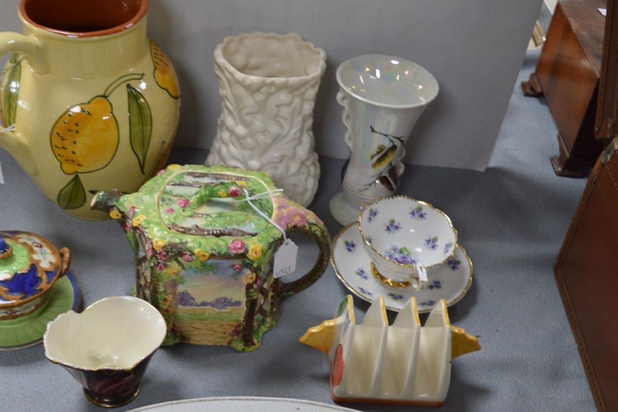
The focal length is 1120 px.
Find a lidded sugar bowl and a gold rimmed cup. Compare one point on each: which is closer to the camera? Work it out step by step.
Lidded sugar bowl: pixel (4, 273), depth ≈ 97.7 cm
Gold rimmed cup: pixel (407, 240), depth ≈ 108.1 cm
Depths: 97.7 < 108.1
Closer: lidded sugar bowl
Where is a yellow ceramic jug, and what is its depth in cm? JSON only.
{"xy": [77, 90], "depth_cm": 100.6}
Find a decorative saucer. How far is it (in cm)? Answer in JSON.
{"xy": [397, 297], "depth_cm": 104.2}
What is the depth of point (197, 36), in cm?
112.0
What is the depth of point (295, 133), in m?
1.07
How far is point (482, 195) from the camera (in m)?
1.19
